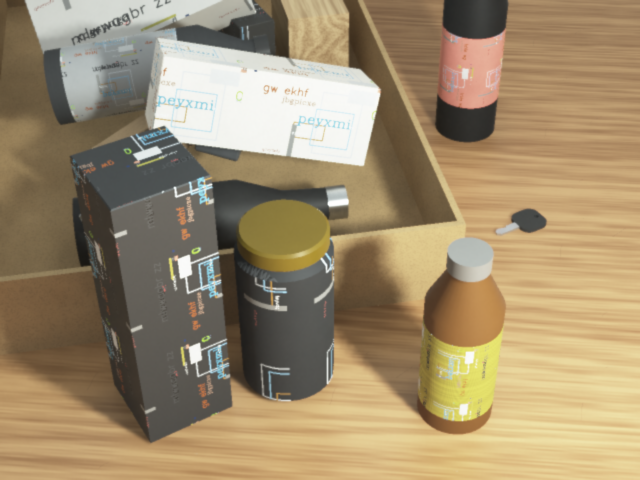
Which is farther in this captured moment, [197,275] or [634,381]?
[634,381]

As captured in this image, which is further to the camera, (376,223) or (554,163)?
(554,163)

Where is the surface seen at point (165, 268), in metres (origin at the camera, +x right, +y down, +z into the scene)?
(-0.099, 0.018, 0.674)

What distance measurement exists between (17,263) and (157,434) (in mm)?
242

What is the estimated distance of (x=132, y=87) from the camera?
950 millimetres

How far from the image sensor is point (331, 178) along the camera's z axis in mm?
1002

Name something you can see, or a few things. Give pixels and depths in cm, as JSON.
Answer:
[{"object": "bottle", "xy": [461, 341], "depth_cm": 70.5}, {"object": "block", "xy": [312, 30], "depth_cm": 108.4}]

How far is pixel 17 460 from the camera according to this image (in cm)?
75.0

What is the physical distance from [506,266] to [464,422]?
0.19 meters

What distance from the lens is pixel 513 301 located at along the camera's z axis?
87.3cm

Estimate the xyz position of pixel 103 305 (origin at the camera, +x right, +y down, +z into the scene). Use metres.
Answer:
(-0.151, 0.046, 0.738)

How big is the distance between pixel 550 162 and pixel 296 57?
284 millimetres

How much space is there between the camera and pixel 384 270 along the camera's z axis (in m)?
0.85

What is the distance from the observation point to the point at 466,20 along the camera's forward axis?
0.97m

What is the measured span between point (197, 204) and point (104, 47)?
1.156 feet

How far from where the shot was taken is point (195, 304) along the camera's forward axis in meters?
0.71

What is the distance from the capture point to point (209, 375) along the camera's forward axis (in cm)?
75.3

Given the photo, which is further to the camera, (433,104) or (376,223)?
(433,104)
